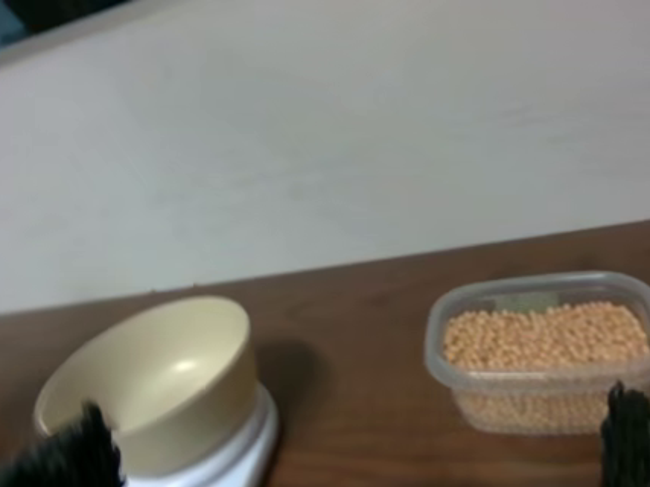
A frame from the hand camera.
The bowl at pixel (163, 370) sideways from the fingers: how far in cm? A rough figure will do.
left: 17 cm

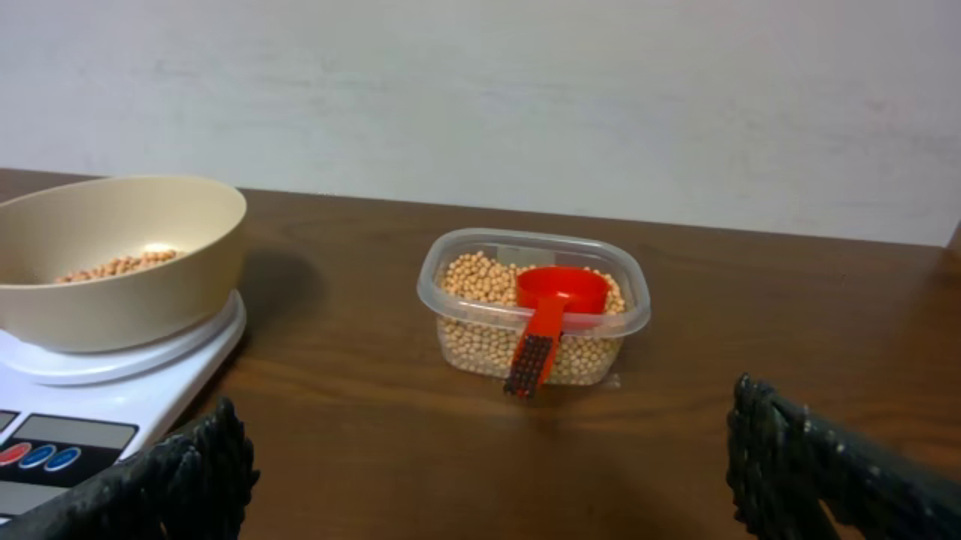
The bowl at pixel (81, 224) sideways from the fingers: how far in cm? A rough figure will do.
left: 30 cm

